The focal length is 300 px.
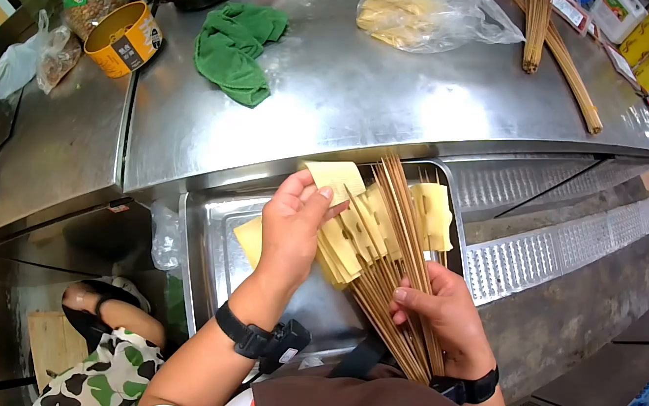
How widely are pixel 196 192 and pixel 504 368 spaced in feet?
4.491

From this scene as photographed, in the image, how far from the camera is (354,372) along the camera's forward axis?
300 millimetres

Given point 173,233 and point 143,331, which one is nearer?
point 173,233

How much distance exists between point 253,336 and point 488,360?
0.864 feet

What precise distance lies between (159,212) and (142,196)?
3.6 cm

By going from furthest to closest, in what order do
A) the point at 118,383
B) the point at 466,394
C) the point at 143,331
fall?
the point at 143,331
the point at 118,383
the point at 466,394

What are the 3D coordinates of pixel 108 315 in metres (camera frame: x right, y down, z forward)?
(-0.417, 0.204, 0.440)

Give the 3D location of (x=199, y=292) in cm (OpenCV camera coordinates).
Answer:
(-16.4, 11.5, 35.9)

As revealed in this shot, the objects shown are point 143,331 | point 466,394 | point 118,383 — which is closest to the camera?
point 466,394

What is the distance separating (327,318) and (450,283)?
0.177 metres

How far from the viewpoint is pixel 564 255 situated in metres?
1.160

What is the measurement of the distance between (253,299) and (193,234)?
0.527ft

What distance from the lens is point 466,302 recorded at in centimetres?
28.9

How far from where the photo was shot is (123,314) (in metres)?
0.439

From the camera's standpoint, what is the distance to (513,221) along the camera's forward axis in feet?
3.903

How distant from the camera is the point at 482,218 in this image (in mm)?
1198

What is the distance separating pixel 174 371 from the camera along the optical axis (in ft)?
0.806

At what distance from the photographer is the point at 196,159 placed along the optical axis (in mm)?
343

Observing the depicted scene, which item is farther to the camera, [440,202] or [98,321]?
[98,321]

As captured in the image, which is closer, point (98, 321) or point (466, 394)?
point (466, 394)

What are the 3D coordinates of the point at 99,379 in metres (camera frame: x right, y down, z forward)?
(-0.322, 0.243, 0.285)

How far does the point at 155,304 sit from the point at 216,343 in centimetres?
99.4

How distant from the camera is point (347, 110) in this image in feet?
1.203
